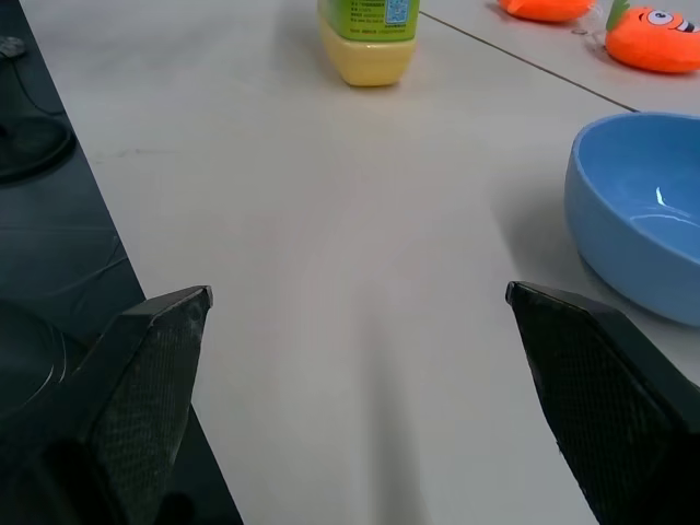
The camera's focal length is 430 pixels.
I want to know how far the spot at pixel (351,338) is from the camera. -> 7.7 in.
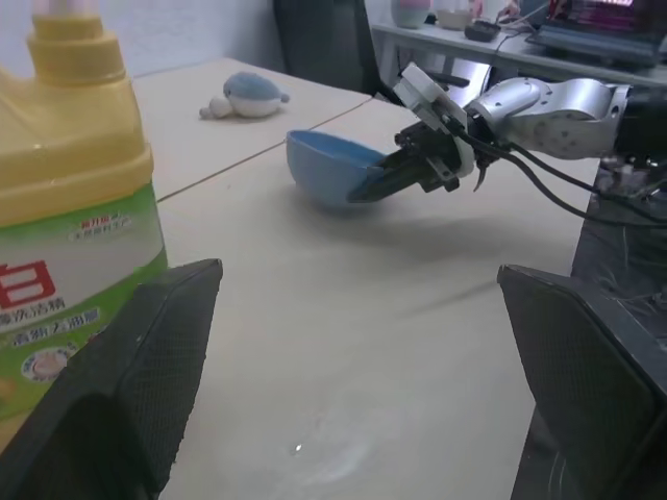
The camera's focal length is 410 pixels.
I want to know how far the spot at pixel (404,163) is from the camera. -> 14.7 in.
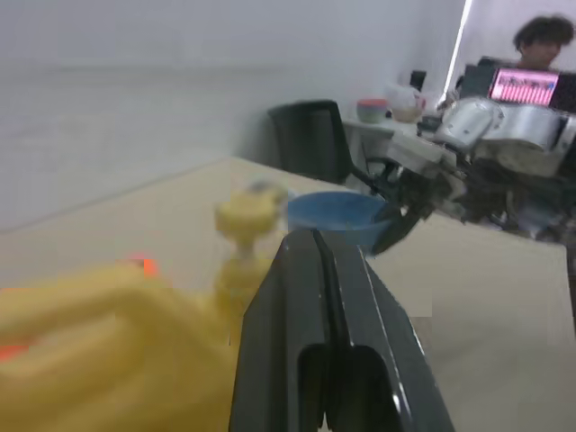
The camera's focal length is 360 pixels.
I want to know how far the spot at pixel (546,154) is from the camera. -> 11.8 in.
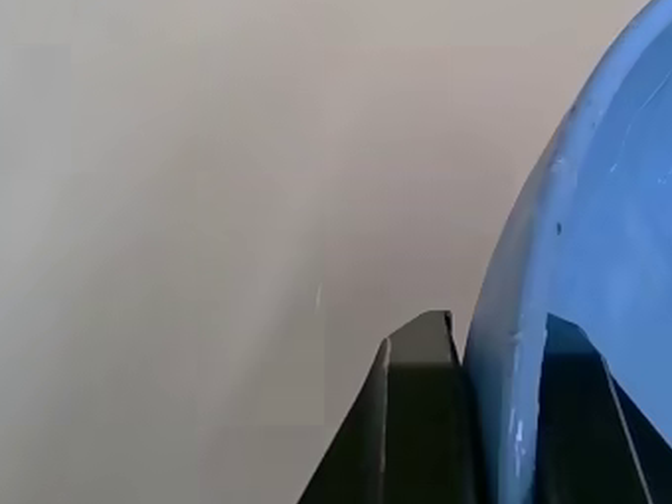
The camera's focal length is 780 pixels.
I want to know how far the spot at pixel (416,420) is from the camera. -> 2.6 in.
